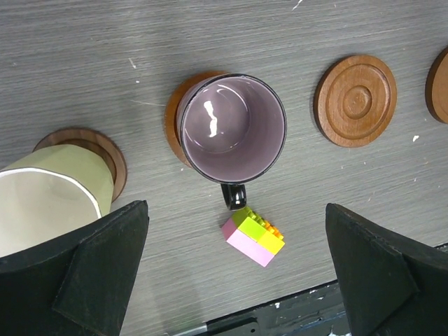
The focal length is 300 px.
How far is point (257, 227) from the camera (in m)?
0.349
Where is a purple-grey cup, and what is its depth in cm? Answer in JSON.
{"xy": [231, 115], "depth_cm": 33.1}
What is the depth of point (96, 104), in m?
0.296
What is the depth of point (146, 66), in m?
0.299
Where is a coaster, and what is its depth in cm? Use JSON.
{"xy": [355, 99], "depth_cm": 36.4}
